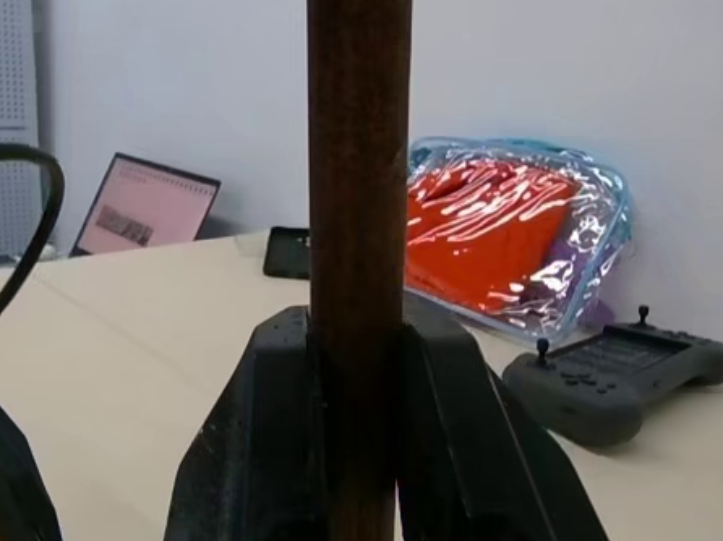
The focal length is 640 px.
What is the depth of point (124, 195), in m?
1.164
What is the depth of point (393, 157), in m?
0.075
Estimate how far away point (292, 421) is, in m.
0.067
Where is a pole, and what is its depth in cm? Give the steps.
Position in the image: (359, 201)
Endpoints: (312, 265), (402, 265)
Apparent size = 402 − 312 = 90 px
True size ≈ 1.1 cm
Distance from the camera = focal length × true size ÷ apparent size = 640 × 1.1 ÷ 90 = 7.8 cm
